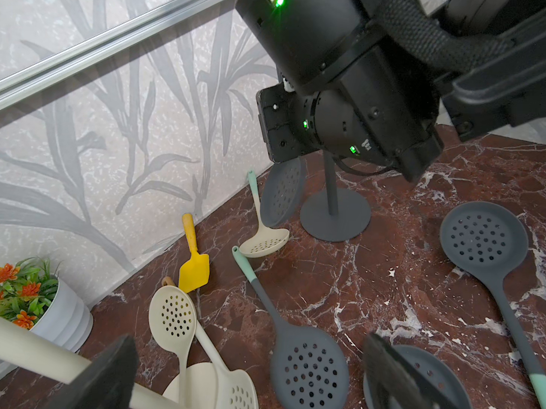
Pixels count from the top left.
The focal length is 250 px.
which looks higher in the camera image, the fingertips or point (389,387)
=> The fingertips are higher in the camera image.
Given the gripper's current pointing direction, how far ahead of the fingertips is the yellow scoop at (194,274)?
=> Roughly 33.4cm.
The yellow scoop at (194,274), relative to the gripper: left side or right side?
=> Going by the photo, left.
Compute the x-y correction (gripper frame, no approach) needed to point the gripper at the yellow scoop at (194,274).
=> Move 11.5cm to the left and 26.0cm down.
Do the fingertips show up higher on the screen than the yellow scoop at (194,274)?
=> No.
